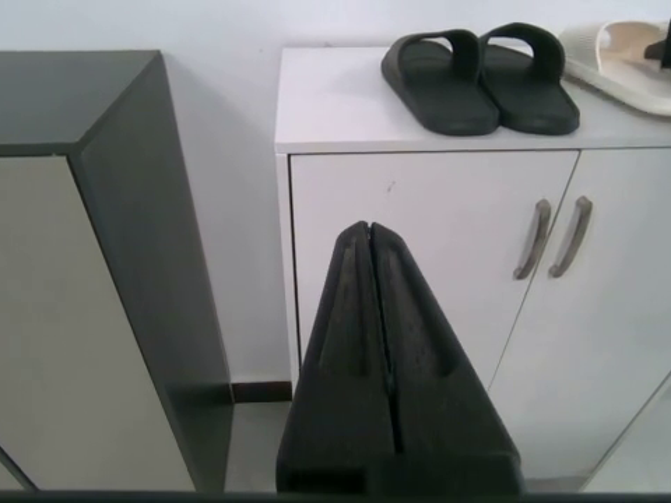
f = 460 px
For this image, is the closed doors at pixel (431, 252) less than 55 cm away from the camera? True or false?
true
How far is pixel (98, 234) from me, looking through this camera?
32.1 cm
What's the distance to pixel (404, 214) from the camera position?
32.0 cm
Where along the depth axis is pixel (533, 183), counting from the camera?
30.8 cm
